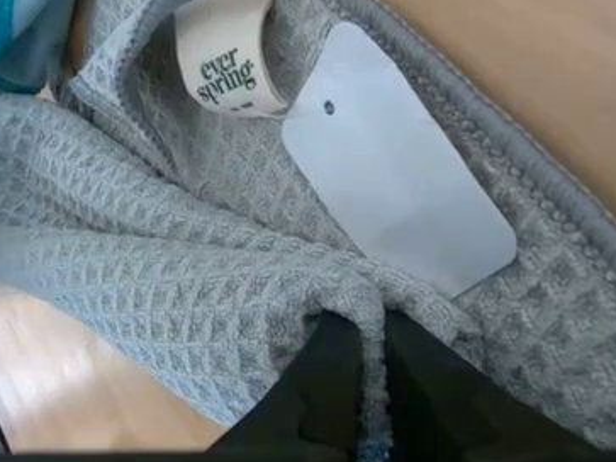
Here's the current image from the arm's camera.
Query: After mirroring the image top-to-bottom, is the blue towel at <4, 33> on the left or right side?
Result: left
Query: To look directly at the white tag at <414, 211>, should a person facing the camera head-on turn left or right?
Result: left
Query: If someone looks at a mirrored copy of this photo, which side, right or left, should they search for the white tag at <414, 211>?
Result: left
